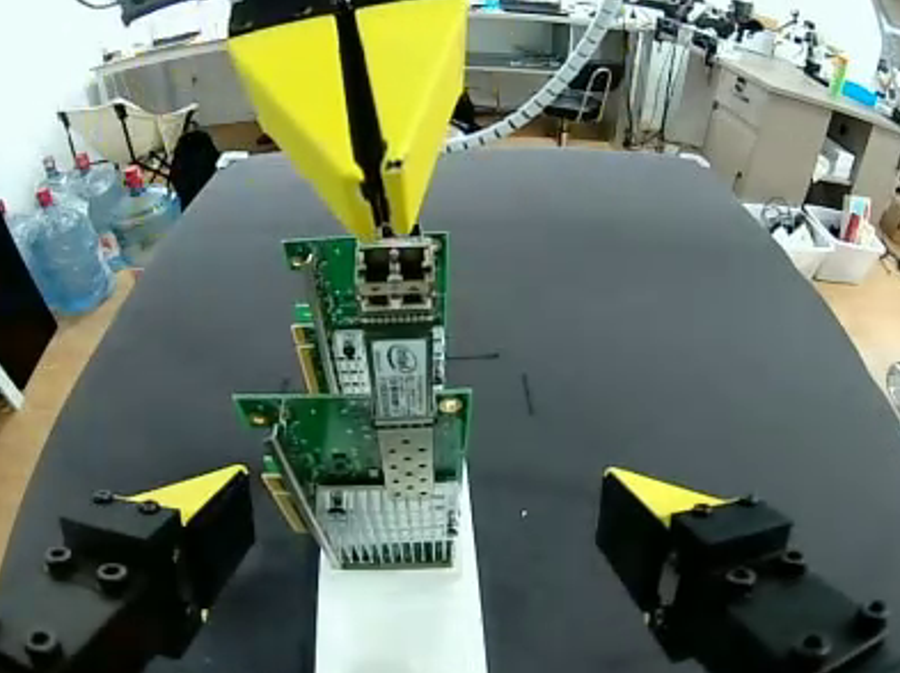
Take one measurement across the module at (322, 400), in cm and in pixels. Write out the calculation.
Real span ≈ 6.6 cm
Opposite edges: (234, 400), (470, 400)
Span in pixels = 470 - 234 = 236 px
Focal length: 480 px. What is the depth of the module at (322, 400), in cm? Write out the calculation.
Depth = focal length · real span / span in pixels = 480 · 6.6 / 236 = 13.4 cm
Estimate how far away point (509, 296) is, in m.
0.388
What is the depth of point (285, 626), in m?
0.194
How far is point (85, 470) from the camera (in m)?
0.252
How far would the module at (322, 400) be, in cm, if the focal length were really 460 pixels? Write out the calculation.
Depth = focal length · real span / span in pixels = 460 · 6.6 / 236 = 12.9 cm
